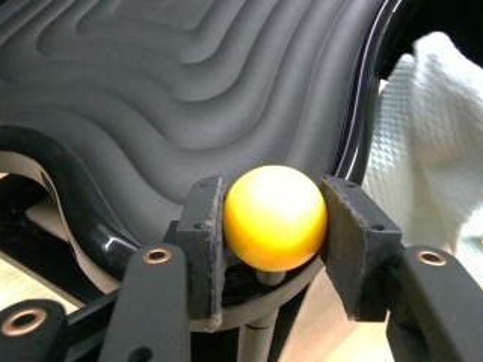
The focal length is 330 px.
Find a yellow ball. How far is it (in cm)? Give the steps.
Position in the image: (273, 201)
Edge pixels: (275, 166), (275, 270)
Size in the image = 270 - 166 = 104 px
Actual size: about 2.8 cm
Depth = focal length * actual size / size in the image = 330 * 2.8 / 104 = 8.9 cm
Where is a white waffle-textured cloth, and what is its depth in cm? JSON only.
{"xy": [465, 177], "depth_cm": 13.0}
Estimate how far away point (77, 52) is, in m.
0.186
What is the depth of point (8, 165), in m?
0.144
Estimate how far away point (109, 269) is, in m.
0.097
